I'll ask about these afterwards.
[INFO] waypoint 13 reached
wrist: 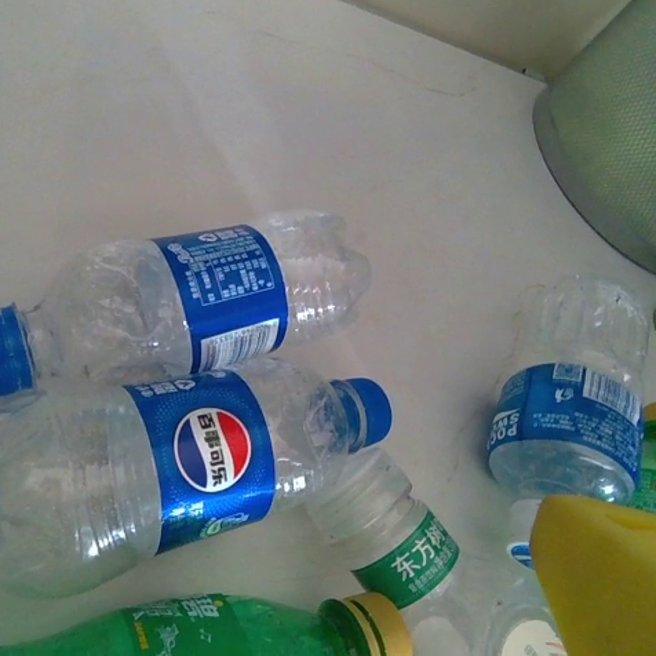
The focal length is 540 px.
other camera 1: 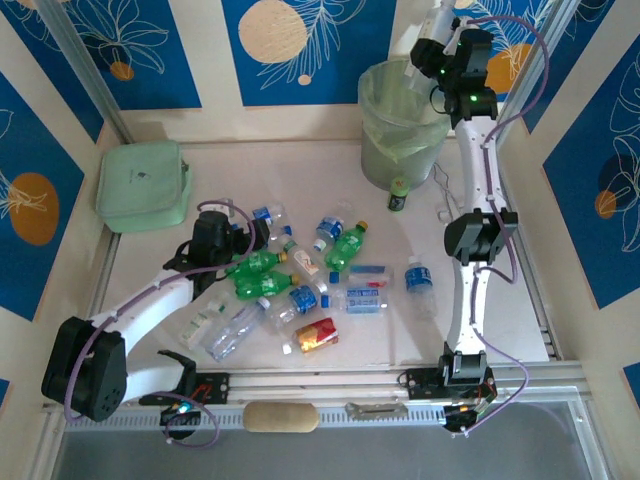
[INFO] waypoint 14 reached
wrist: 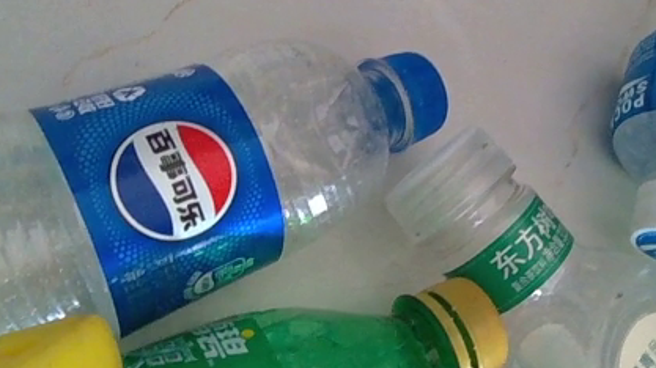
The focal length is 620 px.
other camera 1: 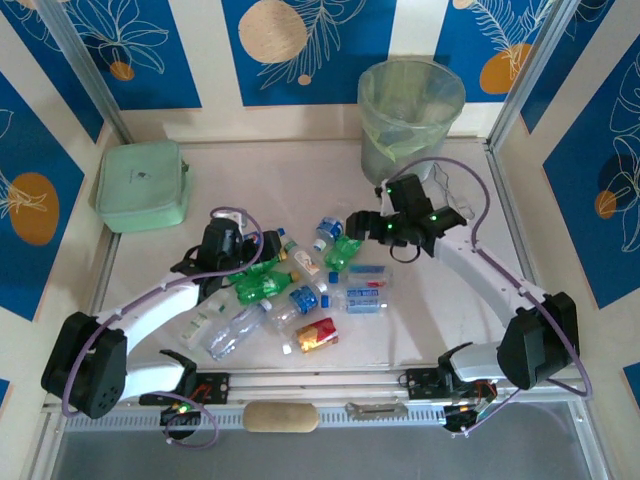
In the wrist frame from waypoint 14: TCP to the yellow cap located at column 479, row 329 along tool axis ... 6 centimeters
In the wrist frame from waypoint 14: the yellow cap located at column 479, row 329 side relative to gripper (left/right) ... right
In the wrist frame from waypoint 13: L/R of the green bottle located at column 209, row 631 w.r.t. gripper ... left
